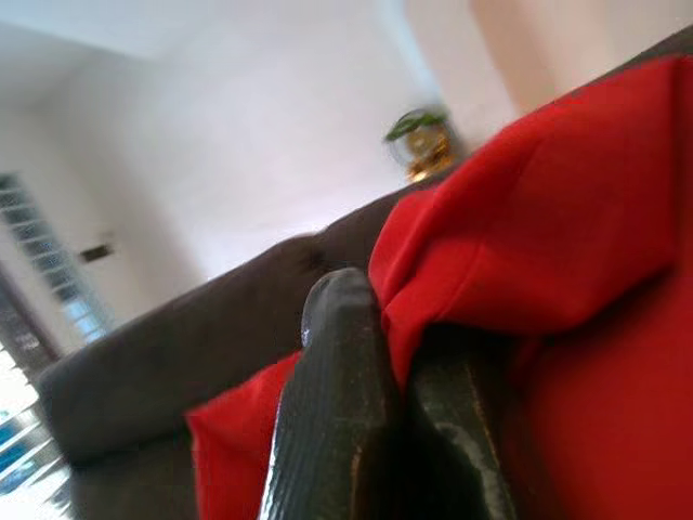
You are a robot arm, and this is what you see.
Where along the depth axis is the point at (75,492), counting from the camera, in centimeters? The point at (75,492) appears at a camera distance of 83.8 cm.
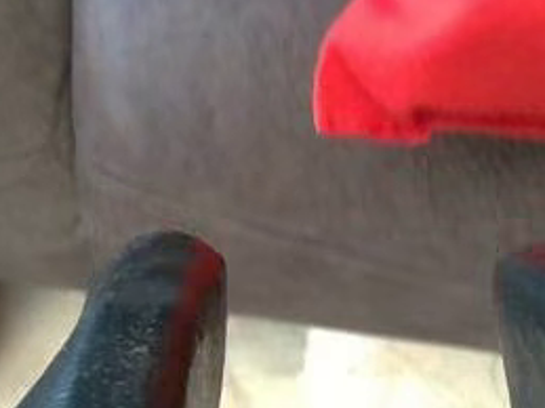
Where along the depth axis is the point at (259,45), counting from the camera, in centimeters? The point at (259,45) appears at a camera distance of 25.8 cm.
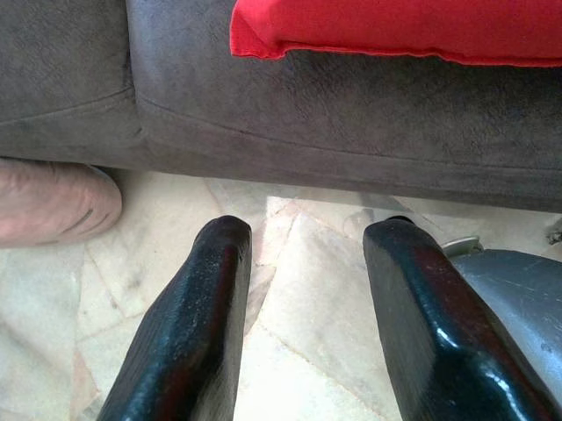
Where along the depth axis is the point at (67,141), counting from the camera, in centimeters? The point at (67,141) appears at a camera distance of 31.9 cm.
